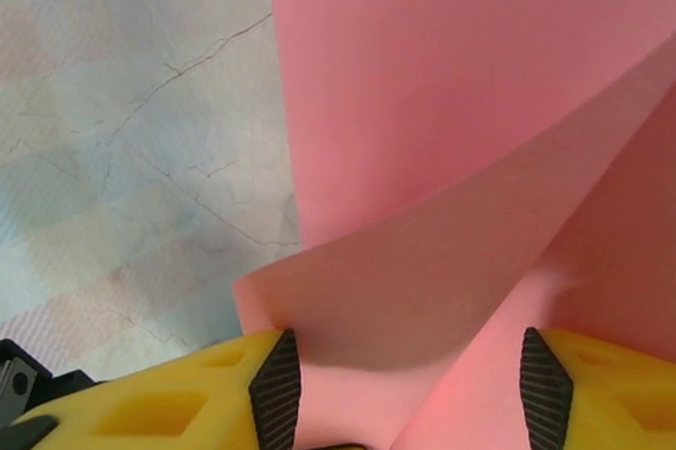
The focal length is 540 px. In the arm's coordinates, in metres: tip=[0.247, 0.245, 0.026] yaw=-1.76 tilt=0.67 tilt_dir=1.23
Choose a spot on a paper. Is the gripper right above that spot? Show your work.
Paper: pixel (457, 122)
Where the gripper would land: (428, 338)
Gap right in the picture ≈ -0.001 m
Gap up in the picture ≈ 0.037 m
Picture right, in the arm's axes = (cos(yaw), sin(yaw)) = (cos(-1.76), sin(-1.76)) = (-0.188, -0.982)
Picture up, in the arm's axes = (-sin(yaw), cos(yaw)) = (0.982, -0.188)
Move = gap right * picture right + gap up * picture up = -0.001 * (-0.188, -0.982) + 0.037 * (0.982, -0.188) = (0.037, -0.006) m
New position = tip + move = (0.247, 0.245) + (0.037, -0.006) = (0.284, 0.239) m
Length of the move = sqrt(0.037^2 + (-0.006)^2) = 0.037 m
Lined up (within 0.02 m)? 0.037 >= 0.02, so no
